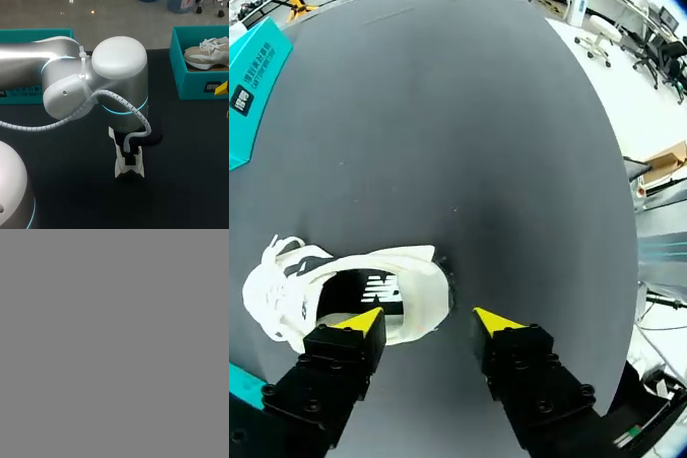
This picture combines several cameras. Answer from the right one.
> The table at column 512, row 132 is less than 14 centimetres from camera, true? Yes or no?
no
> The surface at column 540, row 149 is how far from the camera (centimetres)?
The depth is 26.3 centimetres.
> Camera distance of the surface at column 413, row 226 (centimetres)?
Its depth is about 24.4 centimetres.
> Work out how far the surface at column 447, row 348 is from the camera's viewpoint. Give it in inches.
Depth: 9.1 inches.
